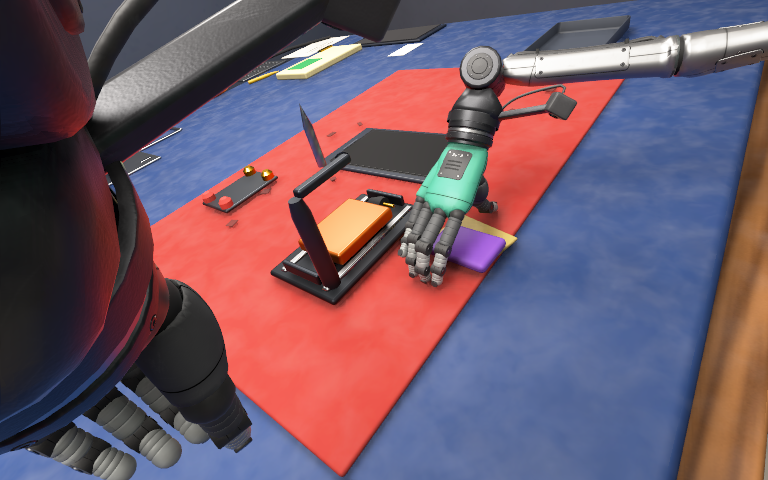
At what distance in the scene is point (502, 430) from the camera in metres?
0.343

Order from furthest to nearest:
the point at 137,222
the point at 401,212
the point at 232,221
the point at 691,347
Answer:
the point at 232,221 → the point at 401,212 → the point at 691,347 → the point at 137,222

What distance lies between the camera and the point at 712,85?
28.79 inches

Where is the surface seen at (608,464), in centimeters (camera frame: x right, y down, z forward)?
(17.7, 17.7, 30.4)

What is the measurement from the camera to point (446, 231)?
0.460 meters

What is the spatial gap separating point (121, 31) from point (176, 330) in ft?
0.324

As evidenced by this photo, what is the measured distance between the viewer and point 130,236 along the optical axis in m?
0.068

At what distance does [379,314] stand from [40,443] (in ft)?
1.123

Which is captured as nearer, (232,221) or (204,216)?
(232,221)

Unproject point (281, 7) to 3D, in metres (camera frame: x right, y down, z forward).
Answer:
(-0.022, -0.051, 0.084)

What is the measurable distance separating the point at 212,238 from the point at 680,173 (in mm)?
768

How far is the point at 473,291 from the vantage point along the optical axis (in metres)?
0.468

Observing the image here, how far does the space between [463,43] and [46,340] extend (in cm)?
157.7

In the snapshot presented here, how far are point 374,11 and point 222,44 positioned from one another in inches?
1.52

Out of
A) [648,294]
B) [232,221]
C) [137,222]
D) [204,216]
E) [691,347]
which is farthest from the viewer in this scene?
[204,216]

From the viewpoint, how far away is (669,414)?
1.054ft

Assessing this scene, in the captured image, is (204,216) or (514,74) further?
(204,216)

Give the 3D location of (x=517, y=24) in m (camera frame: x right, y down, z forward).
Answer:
(0.495, -0.799, 1.433)

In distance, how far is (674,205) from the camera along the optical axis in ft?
1.668

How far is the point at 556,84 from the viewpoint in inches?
18.03

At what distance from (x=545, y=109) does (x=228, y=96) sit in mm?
1562

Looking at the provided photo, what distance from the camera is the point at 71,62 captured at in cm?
3.2
